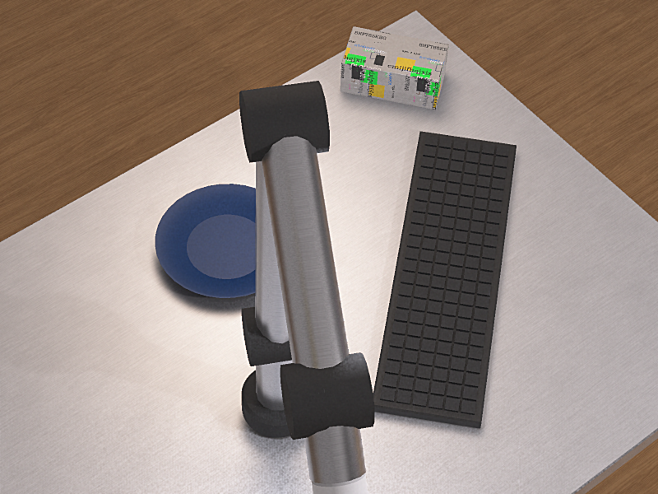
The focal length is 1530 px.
The estimate for the length of the box is 14cm.
From the lens, the keyboard is about 190cm away.
Measured point to point, the keyboard at (x=446, y=281) and the plate at (x=210, y=240) are 30cm apart.
